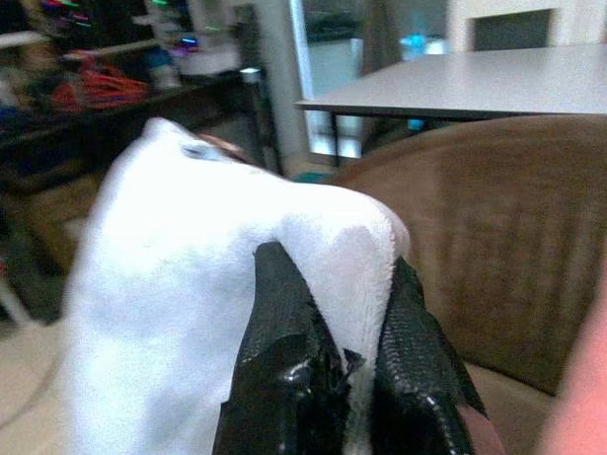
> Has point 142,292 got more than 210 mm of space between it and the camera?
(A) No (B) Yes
(A)
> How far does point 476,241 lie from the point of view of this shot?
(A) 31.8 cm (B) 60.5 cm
(B)
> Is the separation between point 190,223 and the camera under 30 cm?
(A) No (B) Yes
(B)
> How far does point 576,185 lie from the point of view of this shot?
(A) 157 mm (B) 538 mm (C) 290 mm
(B)
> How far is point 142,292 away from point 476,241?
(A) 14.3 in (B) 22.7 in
(B)
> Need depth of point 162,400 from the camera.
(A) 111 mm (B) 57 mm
(A)
